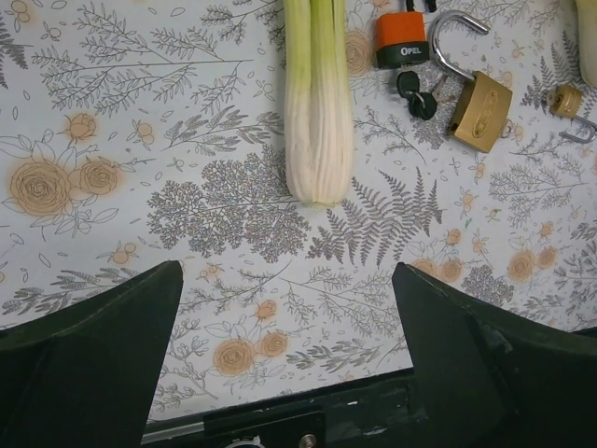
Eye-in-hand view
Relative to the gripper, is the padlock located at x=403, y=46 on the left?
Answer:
No
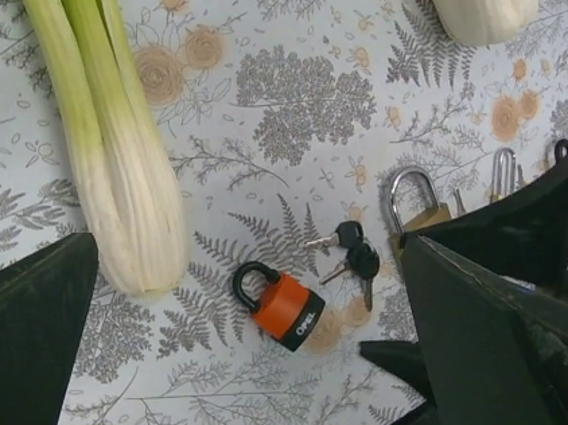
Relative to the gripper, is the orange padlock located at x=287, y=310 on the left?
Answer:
No
